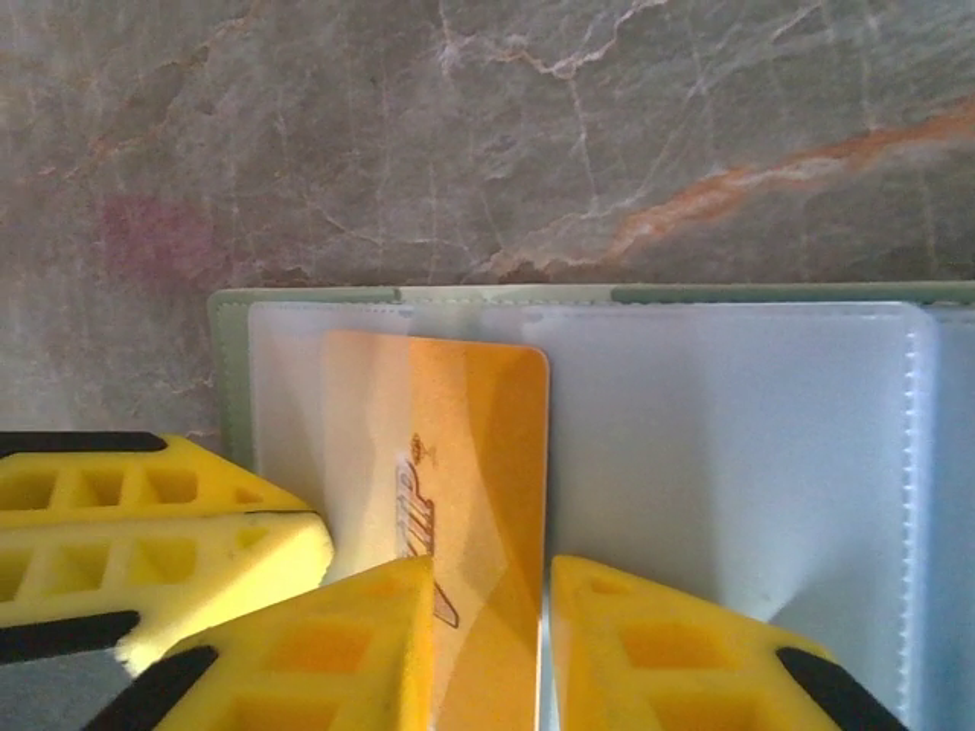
The end effector points straight at the card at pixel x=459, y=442 after shifting 6 mm left and 17 mm up.
Along the gripper's pointing direction, the card lies ahead of the fingertips by 14 mm.
